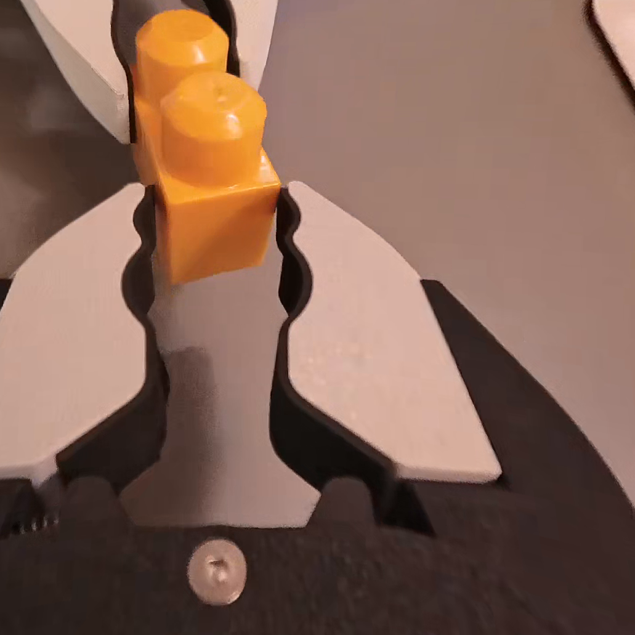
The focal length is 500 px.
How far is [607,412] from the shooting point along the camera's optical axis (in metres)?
0.241

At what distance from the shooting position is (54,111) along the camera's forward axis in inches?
7.38

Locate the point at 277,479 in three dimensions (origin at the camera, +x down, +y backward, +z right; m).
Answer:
(0.056, -0.192, -0.017)

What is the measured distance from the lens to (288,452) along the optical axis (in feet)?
0.266

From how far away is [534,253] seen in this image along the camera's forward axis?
24.8 centimetres

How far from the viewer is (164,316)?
0.619 ft

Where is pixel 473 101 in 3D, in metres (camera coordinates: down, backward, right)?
(-0.111, -0.258, 0.077)

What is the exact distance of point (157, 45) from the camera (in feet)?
0.391

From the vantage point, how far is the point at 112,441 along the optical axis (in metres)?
0.068

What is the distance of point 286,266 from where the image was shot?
10.6 centimetres

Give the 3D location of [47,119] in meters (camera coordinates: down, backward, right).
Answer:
(-0.085, -0.186, -0.118)

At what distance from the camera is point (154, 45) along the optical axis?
0.391 feet
